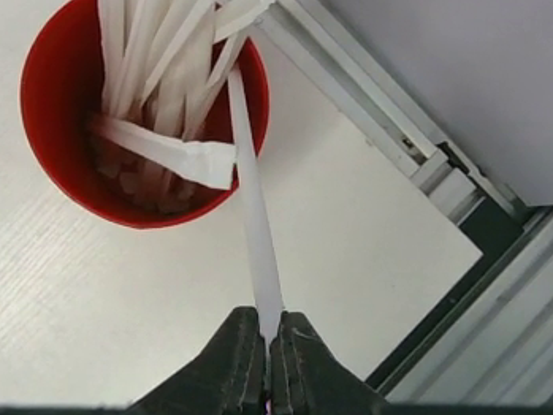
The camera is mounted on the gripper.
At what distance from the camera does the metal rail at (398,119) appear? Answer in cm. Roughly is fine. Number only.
45

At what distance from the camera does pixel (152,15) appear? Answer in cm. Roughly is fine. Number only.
24

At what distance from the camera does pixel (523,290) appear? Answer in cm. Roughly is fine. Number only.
45

